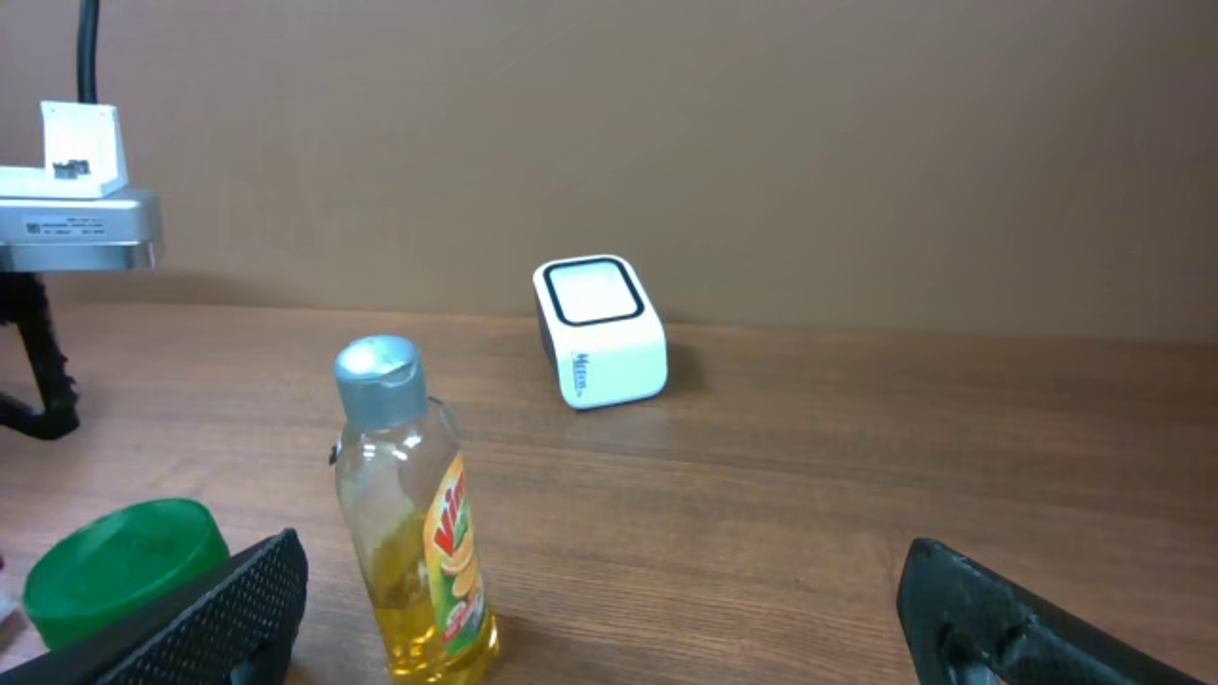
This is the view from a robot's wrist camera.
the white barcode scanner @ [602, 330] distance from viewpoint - 0.483 m
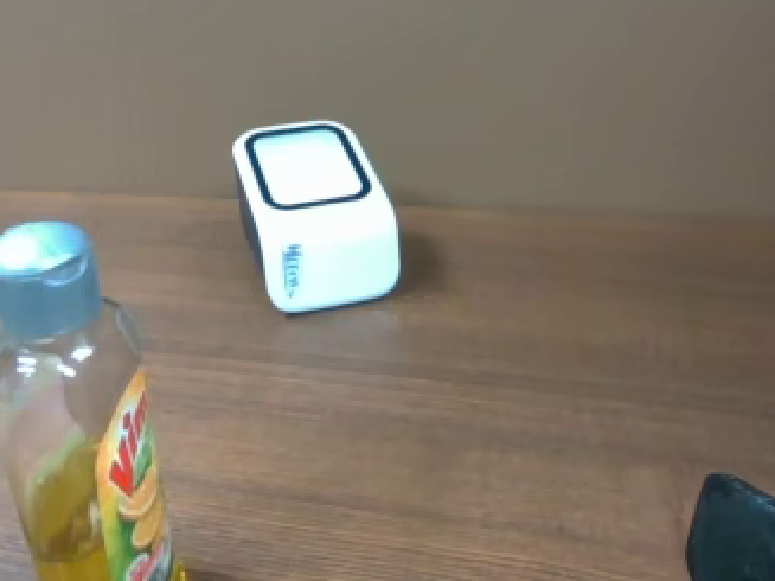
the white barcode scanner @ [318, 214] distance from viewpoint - 0.483 m
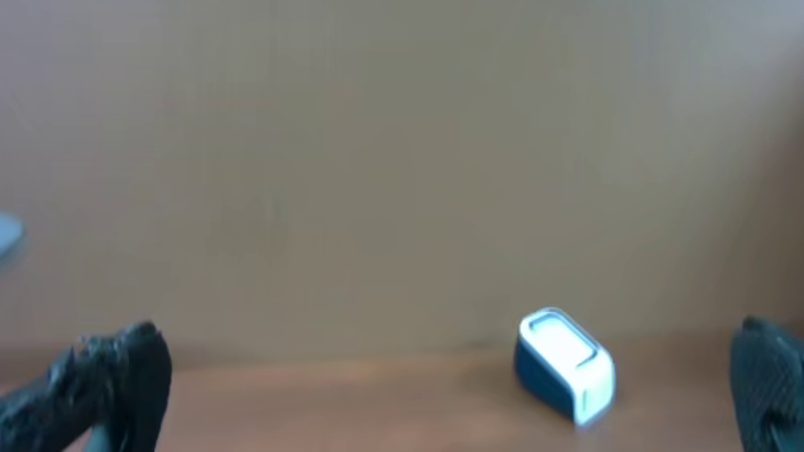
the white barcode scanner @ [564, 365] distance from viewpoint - 0.636 m
